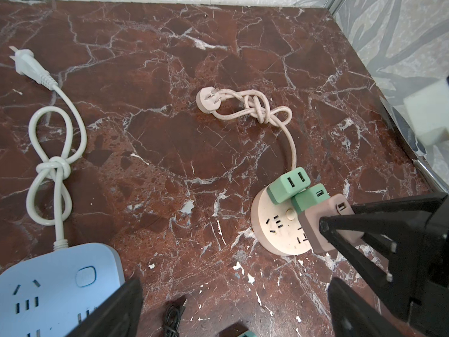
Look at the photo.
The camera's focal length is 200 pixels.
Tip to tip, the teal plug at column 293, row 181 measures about 5.4 centimeters.
